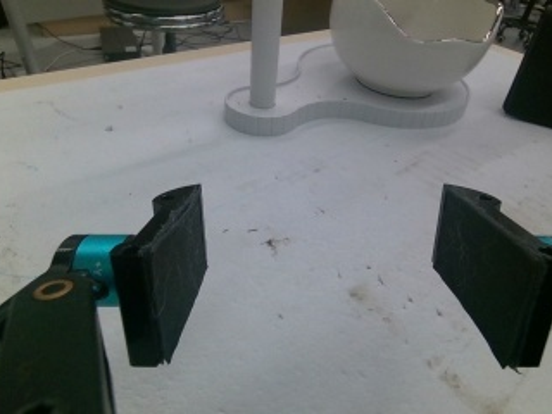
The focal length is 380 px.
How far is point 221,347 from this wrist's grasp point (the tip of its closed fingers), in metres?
0.074

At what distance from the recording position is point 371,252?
0.658 feet

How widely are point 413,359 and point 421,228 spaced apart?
0.086 metres

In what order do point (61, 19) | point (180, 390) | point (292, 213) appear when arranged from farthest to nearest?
point (61, 19)
point (292, 213)
point (180, 390)

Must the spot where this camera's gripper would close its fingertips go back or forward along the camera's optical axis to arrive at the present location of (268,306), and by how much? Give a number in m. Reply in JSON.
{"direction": "forward", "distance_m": 0.057}

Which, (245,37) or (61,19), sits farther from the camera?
(245,37)

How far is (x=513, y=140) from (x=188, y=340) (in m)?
0.309

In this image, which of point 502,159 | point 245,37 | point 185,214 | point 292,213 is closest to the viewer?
point 185,214

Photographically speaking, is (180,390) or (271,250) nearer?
(180,390)

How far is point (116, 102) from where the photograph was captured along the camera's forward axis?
302 mm

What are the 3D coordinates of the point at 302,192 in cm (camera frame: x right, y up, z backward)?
(1.7, 0.9, -23.5)

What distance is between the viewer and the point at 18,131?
25.9 centimetres

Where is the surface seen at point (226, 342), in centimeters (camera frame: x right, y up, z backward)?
(-2.0, -5.6, -15.6)

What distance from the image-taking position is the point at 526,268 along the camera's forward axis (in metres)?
0.071

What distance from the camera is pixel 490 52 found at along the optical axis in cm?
50.9

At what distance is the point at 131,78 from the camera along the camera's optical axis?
13.32 inches

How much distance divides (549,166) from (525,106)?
86 mm

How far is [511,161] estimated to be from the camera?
0.287 meters

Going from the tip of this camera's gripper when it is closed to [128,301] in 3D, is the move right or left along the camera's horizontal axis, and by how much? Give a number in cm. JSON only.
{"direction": "left", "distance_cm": 4.3}

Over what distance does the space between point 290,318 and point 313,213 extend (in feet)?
0.239

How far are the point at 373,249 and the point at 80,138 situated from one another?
208 mm

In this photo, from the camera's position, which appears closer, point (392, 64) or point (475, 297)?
point (475, 297)

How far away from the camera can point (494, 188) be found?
0.838 feet

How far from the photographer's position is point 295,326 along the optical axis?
163 mm

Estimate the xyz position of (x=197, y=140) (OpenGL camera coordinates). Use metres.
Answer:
(-0.056, 0.047, -0.270)

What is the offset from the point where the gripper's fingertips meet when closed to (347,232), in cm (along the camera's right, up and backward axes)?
(2.7, -0.7, -9.8)

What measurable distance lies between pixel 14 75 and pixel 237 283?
1867mm
